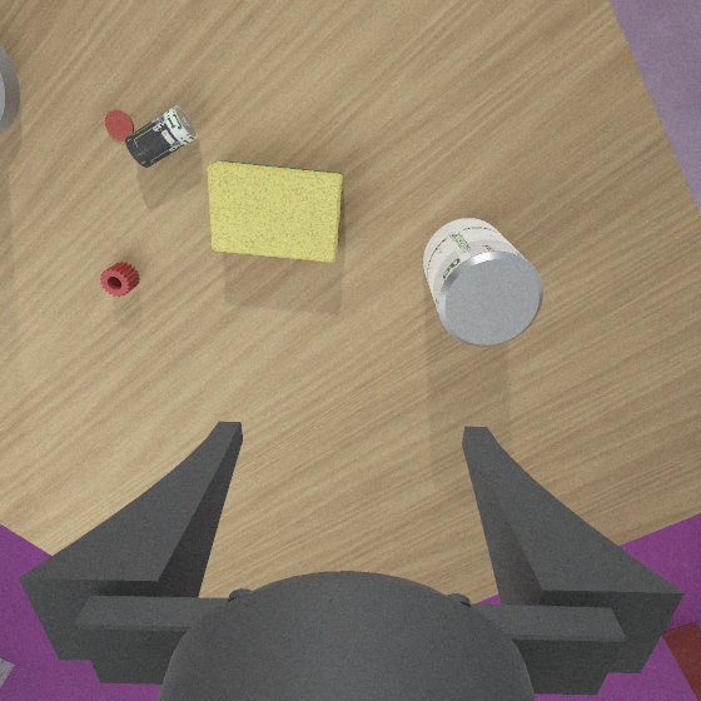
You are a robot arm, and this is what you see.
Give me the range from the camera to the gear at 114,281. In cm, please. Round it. 43
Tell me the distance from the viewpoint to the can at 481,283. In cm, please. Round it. 31
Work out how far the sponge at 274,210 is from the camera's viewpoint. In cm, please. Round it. 37
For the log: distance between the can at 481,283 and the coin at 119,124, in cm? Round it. 32
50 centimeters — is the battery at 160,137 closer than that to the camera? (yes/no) Yes
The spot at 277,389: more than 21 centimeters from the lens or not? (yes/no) Yes
